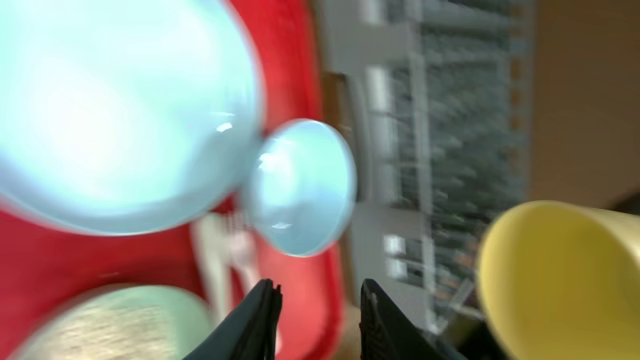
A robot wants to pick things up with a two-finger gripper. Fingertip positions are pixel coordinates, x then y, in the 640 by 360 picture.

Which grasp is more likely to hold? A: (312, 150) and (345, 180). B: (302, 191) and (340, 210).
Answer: B

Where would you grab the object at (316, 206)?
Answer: [[274, 275], [286, 210]]

